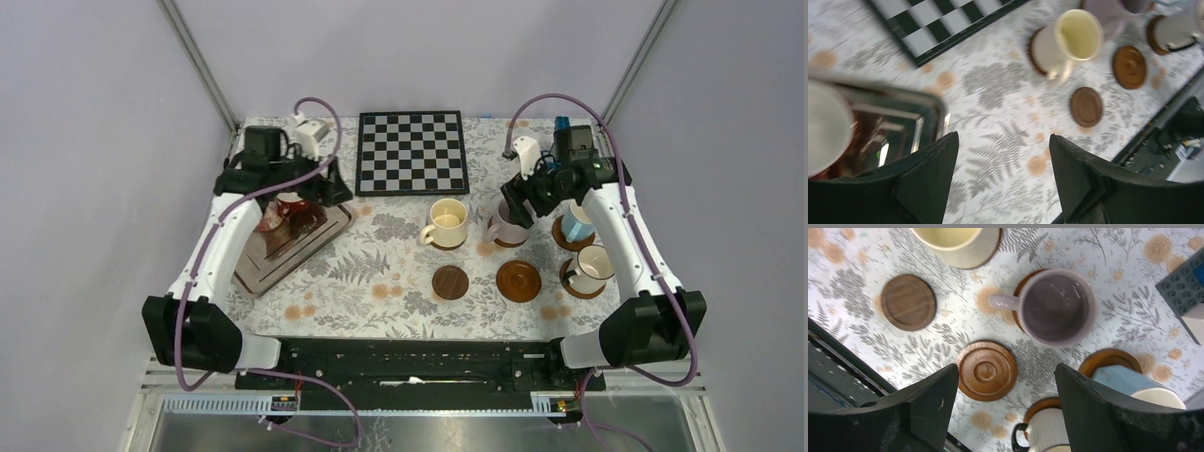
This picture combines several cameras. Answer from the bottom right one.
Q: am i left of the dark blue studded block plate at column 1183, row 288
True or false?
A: true
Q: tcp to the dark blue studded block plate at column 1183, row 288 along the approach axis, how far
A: 0.17 metres
